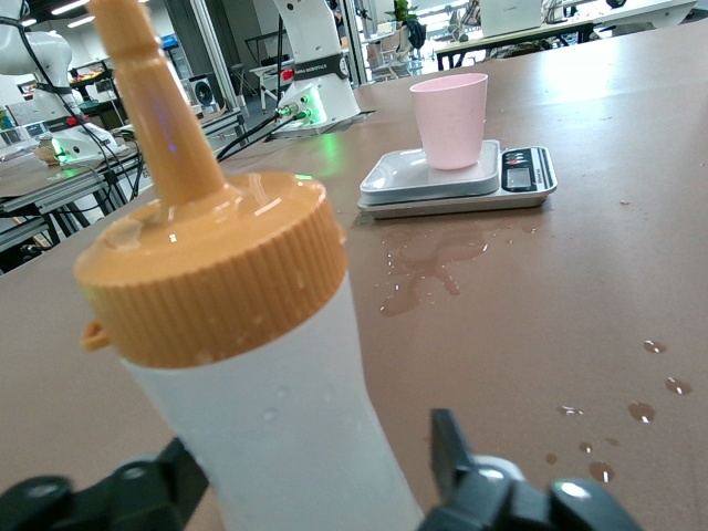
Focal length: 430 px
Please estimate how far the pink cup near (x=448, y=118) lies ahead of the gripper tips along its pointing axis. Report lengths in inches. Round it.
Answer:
approx. 11 in
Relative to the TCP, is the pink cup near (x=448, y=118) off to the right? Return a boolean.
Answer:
true
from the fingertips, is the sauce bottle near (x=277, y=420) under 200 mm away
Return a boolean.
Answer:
true
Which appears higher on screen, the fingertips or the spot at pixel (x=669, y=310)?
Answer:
the spot at pixel (x=669, y=310)
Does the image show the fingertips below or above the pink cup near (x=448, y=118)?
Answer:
below
